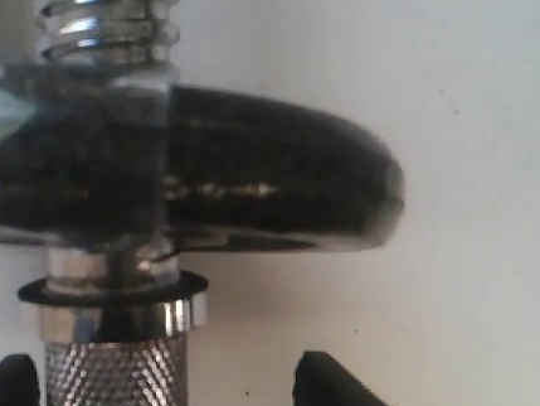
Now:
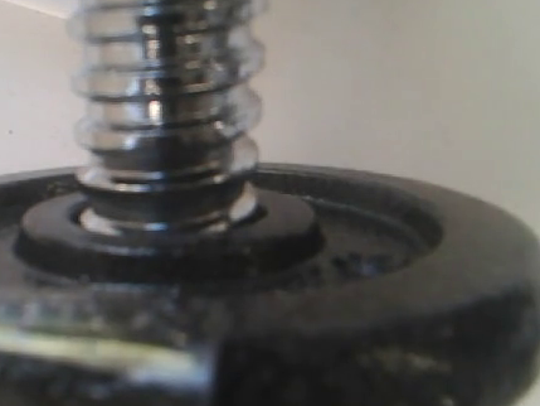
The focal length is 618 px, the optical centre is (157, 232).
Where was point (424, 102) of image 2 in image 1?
hidden
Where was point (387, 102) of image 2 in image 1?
hidden
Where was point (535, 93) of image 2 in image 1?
[318, 93]
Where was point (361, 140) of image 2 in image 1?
hidden
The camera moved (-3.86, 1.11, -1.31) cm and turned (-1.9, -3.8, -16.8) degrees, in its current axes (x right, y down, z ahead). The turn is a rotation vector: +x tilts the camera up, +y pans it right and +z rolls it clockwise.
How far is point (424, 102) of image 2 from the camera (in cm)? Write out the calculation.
Same point in image 1: hidden, so can't triangulate
Depth by eye ~ 16.0 cm
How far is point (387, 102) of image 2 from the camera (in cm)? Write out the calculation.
Same point in image 1: hidden, so can't triangulate
Depth by eye ~ 16.0 cm
